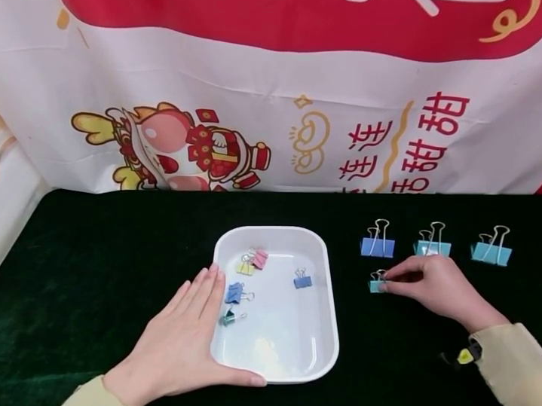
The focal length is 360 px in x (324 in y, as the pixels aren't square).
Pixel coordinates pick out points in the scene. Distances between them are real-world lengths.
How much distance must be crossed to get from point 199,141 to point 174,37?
19.9 cm

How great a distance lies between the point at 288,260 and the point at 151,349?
269 millimetres

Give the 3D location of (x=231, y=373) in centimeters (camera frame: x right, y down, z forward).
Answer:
(-4.3, 20.6, 38.0)

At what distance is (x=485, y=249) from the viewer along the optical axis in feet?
1.95

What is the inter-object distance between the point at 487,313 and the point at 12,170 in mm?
758

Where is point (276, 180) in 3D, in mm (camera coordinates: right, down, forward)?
(9, -47, 691)

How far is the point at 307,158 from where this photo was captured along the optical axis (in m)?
0.64

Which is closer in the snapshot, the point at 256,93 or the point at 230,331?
the point at 230,331

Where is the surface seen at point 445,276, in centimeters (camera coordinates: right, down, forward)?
(22.6, 10.6, 47.3)

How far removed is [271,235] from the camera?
0.60m

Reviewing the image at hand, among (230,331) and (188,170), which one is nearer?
(230,331)

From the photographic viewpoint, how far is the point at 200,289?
0.46 meters

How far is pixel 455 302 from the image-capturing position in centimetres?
45.0

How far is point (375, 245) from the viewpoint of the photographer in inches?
23.44

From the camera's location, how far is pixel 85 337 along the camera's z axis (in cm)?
49.2

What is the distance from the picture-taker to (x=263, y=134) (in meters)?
0.60

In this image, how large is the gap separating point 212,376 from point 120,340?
0.19 meters

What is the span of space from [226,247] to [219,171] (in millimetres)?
211

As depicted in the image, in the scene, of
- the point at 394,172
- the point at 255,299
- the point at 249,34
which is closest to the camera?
the point at 249,34

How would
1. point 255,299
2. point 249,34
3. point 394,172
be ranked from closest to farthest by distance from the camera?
point 249,34 < point 255,299 < point 394,172

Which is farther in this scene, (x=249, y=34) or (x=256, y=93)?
(x=256, y=93)

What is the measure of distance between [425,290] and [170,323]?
0.33 meters

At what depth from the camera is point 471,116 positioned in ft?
1.85
